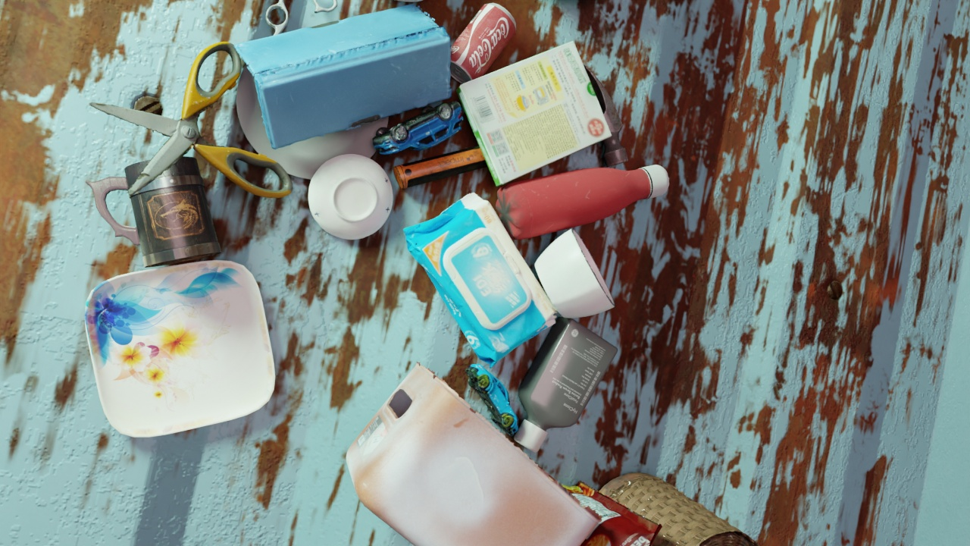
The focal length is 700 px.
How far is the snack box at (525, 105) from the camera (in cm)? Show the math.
Edge pixels: (476, 139), (594, 89)
Actual size across the view: about 16.3 cm
Size in the image = sqrt((594 - 476)^2 + (139 - 89)^2) = 128 px
Depth = focal length * actual size / size in the image = 700 * 16.3 / 128 = 89.1 cm
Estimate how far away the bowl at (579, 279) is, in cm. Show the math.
Edge pixels: (556, 238), (597, 314)
Actual size across the view: about 11.1 cm
Size in the image = sqrt((597 - 556)^2 + (314 - 238)^2) = 86 px
Depth = focal length * actual size / size in the image = 700 * 11.1 / 86 = 90.3 cm
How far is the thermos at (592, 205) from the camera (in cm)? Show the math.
Edge pixels: (500, 216), (667, 174)
Actual size across the view: about 22.8 cm
Size in the image = sqrt((667 - 500)^2 + (216 - 174)^2) = 172 px
Depth = focal length * actual size / size in the image = 700 * 22.8 / 172 = 92.8 cm
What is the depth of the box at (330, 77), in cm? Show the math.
Edge pixels: (256, 96), (449, 42)
Actual size across the view: about 23.8 cm
Size in the image = sqrt((449 - 256)^2 + (96 - 42)^2) = 200 px
Depth = focal length * actual size / size in the image = 700 * 23.8 / 200 = 83.3 cm
